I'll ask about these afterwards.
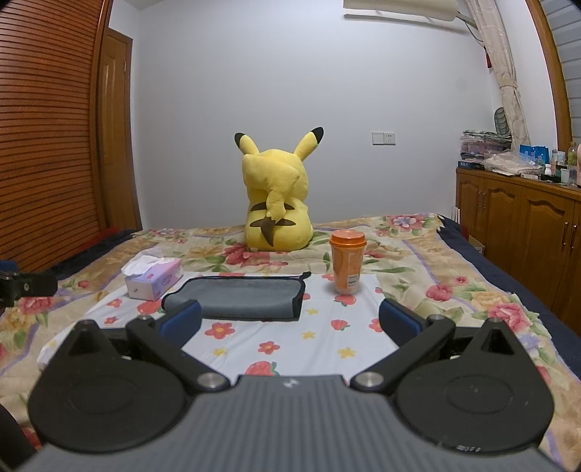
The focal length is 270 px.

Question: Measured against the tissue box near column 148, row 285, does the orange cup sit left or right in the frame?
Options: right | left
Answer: right

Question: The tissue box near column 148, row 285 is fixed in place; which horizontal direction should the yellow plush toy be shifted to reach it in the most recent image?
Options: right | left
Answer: left

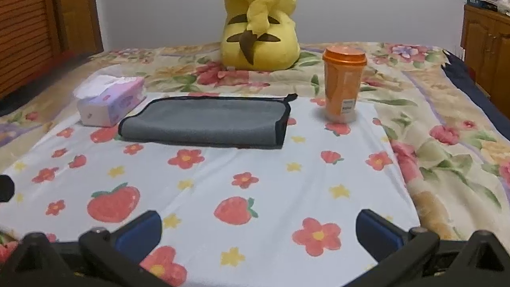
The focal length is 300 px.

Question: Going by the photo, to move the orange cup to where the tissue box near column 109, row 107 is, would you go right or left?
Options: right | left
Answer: left

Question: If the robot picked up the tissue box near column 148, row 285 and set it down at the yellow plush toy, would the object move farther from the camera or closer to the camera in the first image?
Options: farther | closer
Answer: farther

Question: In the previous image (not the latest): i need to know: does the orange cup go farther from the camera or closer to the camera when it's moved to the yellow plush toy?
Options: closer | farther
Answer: farther

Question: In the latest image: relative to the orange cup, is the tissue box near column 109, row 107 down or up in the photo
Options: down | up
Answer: down

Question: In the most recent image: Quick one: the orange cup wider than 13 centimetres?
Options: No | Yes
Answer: No

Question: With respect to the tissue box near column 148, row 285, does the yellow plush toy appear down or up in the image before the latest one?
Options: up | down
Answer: up

